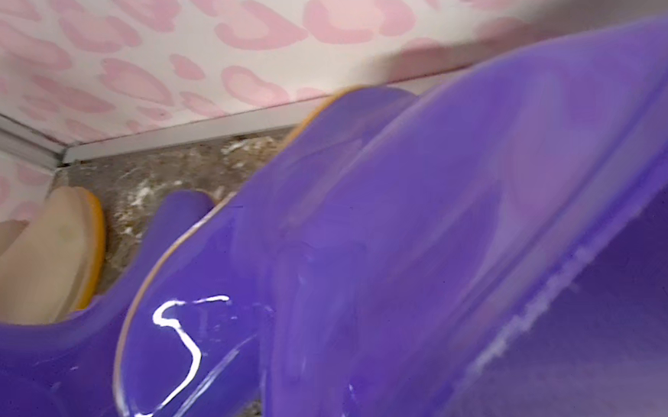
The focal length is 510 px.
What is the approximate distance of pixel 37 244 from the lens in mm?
487

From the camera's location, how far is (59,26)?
0.409 m

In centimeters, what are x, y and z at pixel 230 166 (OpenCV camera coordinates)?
(-8.7, -3.4, 43.5)

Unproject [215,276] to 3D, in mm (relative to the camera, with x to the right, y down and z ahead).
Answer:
(-61, 32, 270)

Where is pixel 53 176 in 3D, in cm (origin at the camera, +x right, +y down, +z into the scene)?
(-35.0, -3.9, 64.7)

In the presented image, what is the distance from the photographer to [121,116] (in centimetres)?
55.4

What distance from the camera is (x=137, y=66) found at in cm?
44.3

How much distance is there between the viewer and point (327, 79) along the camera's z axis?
0.396 m

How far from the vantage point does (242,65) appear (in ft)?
1.320

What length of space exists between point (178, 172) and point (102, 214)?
10.5cm

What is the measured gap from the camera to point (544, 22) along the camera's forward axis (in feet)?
0.945

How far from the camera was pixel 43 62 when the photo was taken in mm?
472

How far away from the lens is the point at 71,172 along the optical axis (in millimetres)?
619

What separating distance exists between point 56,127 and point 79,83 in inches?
6.47
